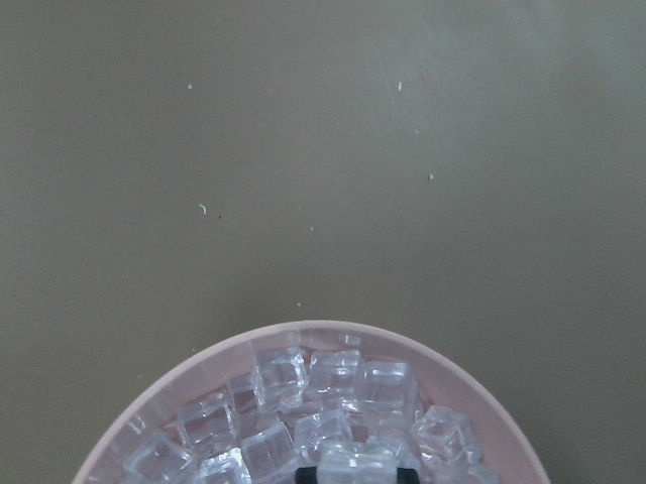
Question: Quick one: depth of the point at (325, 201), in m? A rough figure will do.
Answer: About 0.31 metres.

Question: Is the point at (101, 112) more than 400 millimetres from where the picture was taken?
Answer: No.

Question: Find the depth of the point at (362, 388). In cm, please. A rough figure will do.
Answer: About 22 centimetres.

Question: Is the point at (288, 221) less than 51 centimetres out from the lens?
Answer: Yes.

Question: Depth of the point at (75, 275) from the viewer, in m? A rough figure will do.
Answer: About 0.27 metres.

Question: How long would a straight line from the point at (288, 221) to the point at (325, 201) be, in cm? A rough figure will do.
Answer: About 3 centimetres.

